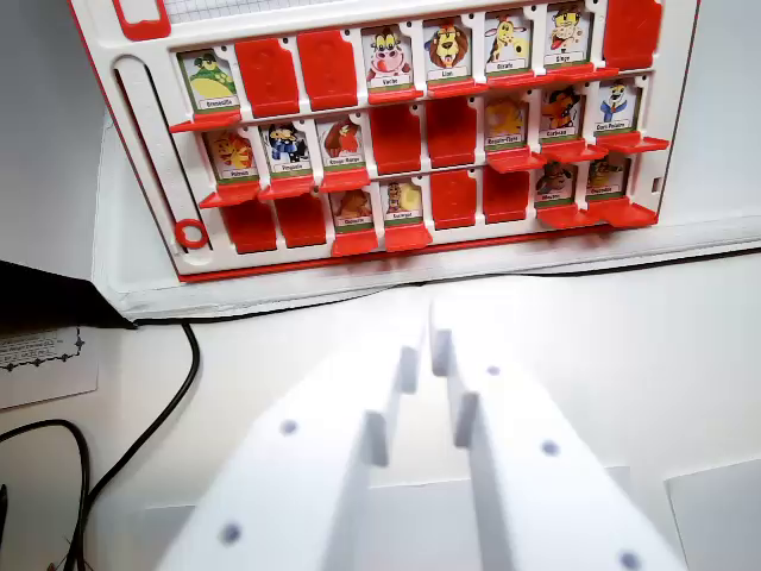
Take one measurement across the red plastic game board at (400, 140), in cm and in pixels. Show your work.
Real span ≈ 29.6 cm
Edge pixels: (124, 140), (668, 140)
Span in pixels = 668 − 124 = 544 px
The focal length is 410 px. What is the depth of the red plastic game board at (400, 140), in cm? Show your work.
Depth = focal length × real span ÷ span in pixels = 410 × 29.6 ÷ 544 = 22.3 cm
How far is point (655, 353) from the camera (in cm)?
26.2
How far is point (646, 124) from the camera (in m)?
0.235
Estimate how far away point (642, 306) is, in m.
0.270
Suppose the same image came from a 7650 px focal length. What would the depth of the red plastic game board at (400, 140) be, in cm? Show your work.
Depth = focal length × real span ÷ span in pixels = 7650 × 29.6 ÷ 544 = 416.2 cm
